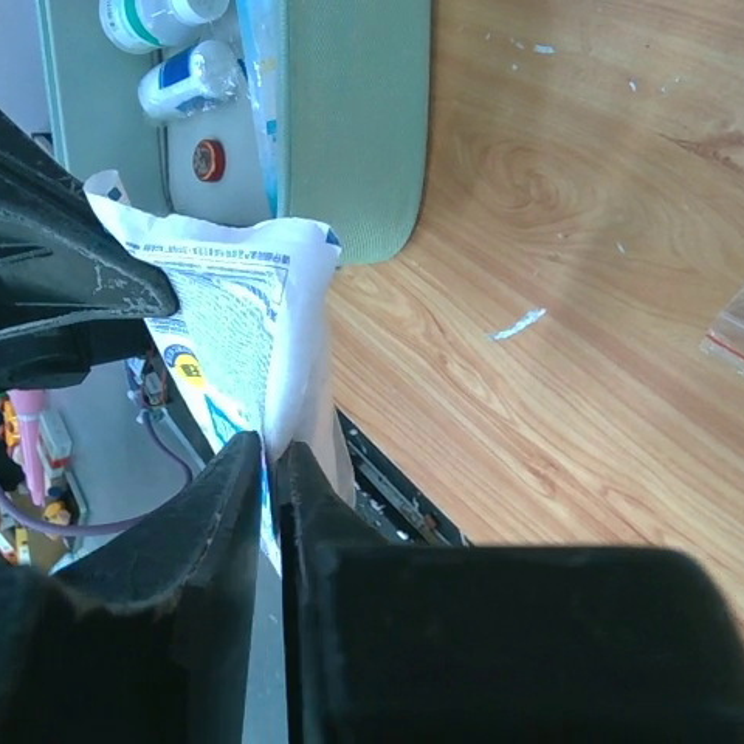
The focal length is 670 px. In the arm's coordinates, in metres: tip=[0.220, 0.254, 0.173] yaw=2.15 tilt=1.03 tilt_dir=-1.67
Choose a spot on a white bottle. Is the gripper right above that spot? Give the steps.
White bottle: pixel (194, 78)
Where the gripper would land: (631, 335)
Gap right in the picture ≈ -0.243 m
Gap up in the picture ≈ 0.107 m
Picture right, in the arm's axes = (cos(yaw), sin(yaw)) = (cos(2.15), sin(2.15)) = (-0.547, 0.837)
Picture up, in the arm's axes = (-sin(yaw), cos(yaw)) = (-0.837, -0.547)
Move = gap right × picture right + gap up × picture up = -0.243 × (-0.547, 0.837) + 0.107 × (-0.837, -0.547) = (0.043, -0.262) m
Goal = tip + move = (0.220, 0.254) + (0.043, -0.262) = (0.263, -0.008) m
Length of the move = √(0.043² + (-0.262)²) = 0.266 m
Lined up (within 0.02 m)? 0.266 ≥ 0.02, so no
